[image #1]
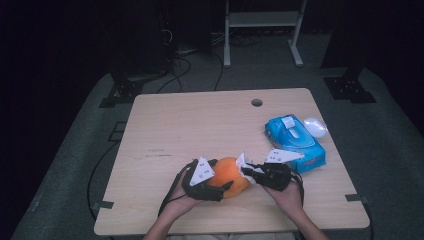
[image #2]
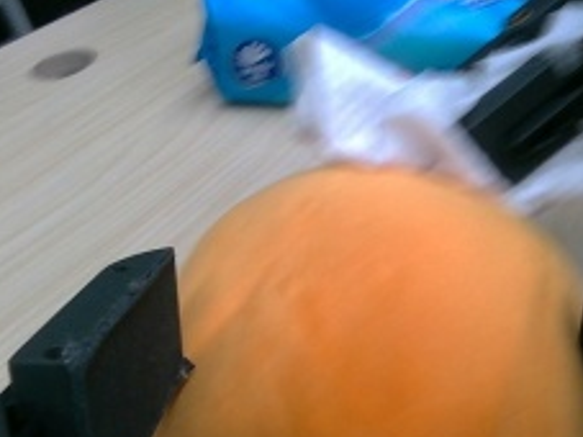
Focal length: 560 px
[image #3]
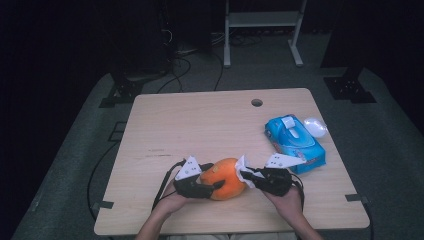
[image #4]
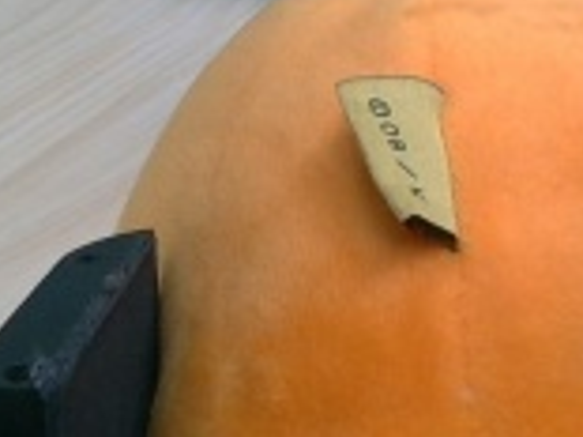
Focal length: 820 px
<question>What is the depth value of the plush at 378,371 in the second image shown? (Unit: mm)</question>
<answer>85mm.</answer>
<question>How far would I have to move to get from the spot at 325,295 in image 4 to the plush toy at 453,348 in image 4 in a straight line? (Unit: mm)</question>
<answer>13mm.</answer>
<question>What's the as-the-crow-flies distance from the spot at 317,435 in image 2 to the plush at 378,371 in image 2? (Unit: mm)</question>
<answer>13mm.</answer>
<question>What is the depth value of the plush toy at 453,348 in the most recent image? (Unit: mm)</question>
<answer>74mm.</answer>
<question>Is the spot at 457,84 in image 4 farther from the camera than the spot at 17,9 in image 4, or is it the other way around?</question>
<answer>The spot at 17,9 in image 4.</answer>
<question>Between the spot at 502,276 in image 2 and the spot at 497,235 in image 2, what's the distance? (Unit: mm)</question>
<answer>9mm.</answer>
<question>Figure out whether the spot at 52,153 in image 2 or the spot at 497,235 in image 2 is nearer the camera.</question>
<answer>The spot at 497,235 in image 2.</answer>
